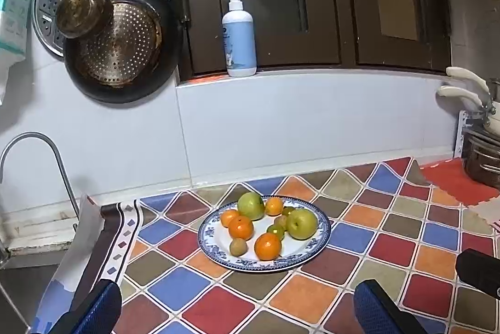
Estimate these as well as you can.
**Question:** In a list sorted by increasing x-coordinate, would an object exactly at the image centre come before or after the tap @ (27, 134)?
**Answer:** after

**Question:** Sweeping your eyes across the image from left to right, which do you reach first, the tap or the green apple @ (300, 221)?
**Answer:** the tap

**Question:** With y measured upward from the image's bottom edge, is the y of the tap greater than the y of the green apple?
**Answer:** yes

